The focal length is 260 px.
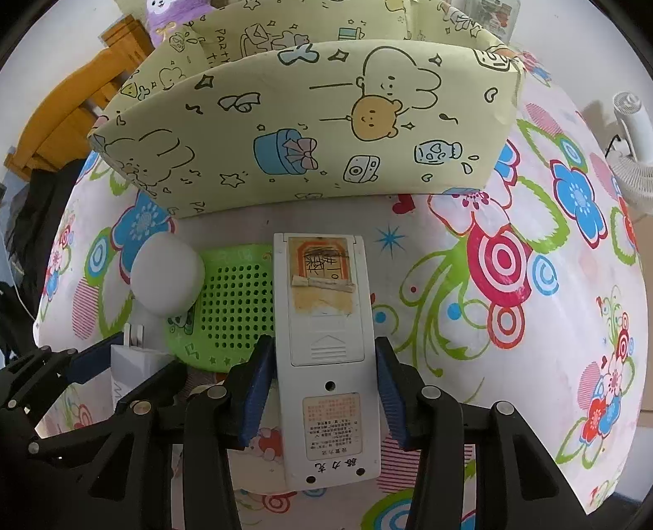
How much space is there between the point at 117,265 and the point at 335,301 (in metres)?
0.184

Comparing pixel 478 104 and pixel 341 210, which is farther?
pixel 341 210

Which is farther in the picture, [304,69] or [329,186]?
[329,186]

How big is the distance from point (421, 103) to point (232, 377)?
0.402 feet

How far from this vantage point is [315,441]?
88 mm

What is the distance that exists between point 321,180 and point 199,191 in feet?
0.227

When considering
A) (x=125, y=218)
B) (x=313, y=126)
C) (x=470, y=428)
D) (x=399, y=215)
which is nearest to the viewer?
(x=470, y=428)

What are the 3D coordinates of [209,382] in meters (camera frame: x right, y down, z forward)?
(-0.068, 0.067, 0.127)

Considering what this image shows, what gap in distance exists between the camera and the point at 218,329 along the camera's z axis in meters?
0.131

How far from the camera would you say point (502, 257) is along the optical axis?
0.131 meters

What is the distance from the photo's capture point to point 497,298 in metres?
0.125

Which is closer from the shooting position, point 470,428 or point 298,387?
point 470,428

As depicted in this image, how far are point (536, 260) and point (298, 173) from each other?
6.20 inches

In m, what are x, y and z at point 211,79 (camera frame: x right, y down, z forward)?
(-0.038, -0.064, 0.064)

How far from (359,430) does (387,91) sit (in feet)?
0.437

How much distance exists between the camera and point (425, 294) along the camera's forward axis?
0.131 metres

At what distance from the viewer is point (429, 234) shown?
0.140 metres

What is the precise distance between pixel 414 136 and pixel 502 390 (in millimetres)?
142

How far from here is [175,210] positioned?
0.482ft

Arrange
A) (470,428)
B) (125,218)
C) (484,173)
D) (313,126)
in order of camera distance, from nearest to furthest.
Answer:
(470,428)
(313,126)
(484,173)
(125,218)

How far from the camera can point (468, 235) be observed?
13.8 cm

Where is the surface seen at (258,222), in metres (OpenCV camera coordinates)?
(-0.041, -0.027, 0.153)

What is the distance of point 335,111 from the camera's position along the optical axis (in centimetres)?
8.3
